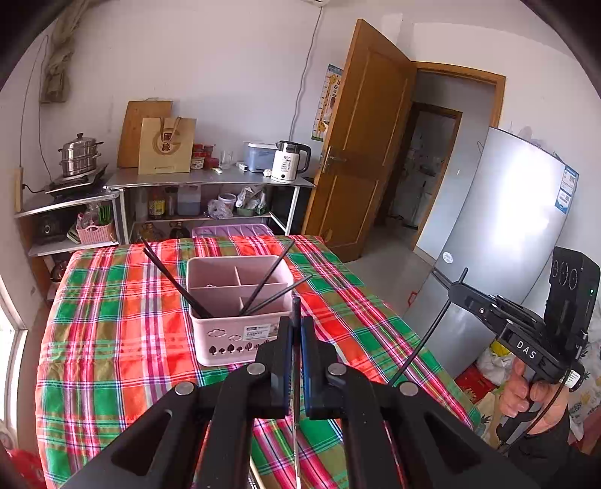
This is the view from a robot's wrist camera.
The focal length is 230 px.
[INFO] estimated depth of the plaid-covered table at (x=112, y=338): 28.9 centimetres
[INFO] farther from lens, the wooden door at (x=360, y=150) or the pink divided utensil basket at (x=240, y=331): the wooden door
[INFO] true distance the wooden door at (x=360, y=150) to the plaid-covered table at (x=112, y=338): 166.0 centimetres
[INFO] the spot at pixel (x=323, y=337) depth: 42.7 centimetres
[INFO] the pink divided utensil basket at (x=240, y=331) ↔ the white kettle at (x=289, y=160) distance: 113.1 centimetres
[INFO] the spot at pixel (x=387, y=395) compared to the white kettle at (x=289, y=160), nearer: the spot at pixel (x=387, y=395)
[INFO] range the spot at pixel (x=323, y=337) to the spot at pixel (x=258, y=239): 38.0 centimetres
[INFO] sensor-to-spot at pixel (x=222, y=387) distance: 6.7 centimetres
